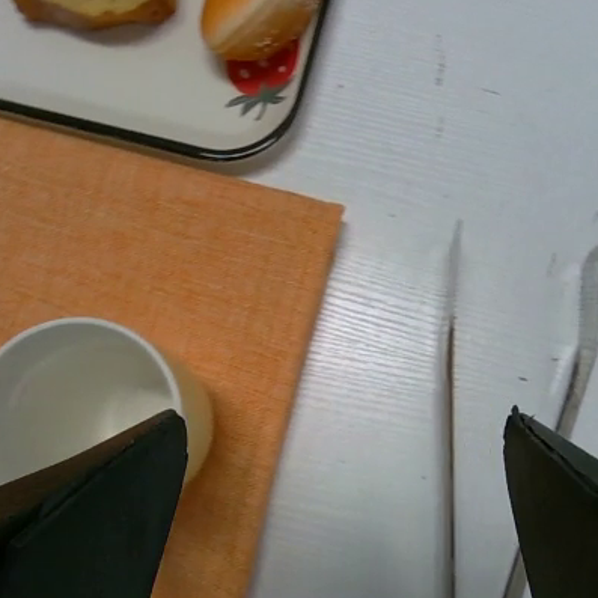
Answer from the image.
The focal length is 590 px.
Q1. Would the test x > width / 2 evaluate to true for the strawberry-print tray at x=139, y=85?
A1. No.

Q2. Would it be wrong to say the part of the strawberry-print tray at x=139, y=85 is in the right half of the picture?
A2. Yes.

